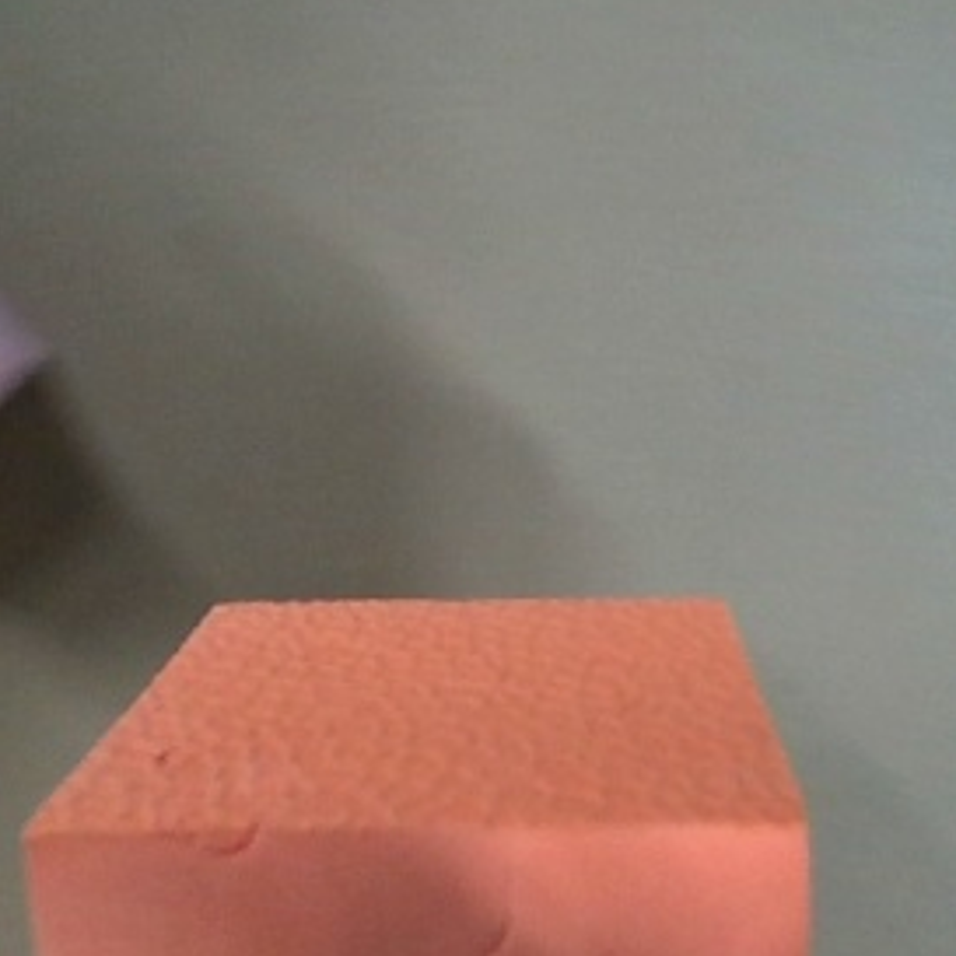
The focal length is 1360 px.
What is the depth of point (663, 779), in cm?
11.1
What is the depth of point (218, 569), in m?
0.237
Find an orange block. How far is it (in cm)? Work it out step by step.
Position in the image: (421, 894)
Edges: (40, 948), (803, 948)
Size in pixels = 803 - 40 = 763 px
Real size ≈ 5.8 cm
Distance from the camera = focal length * real size / size in pixels = 1360 * 5.8 / 763 = 10.3 cm
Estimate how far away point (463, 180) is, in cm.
22.1
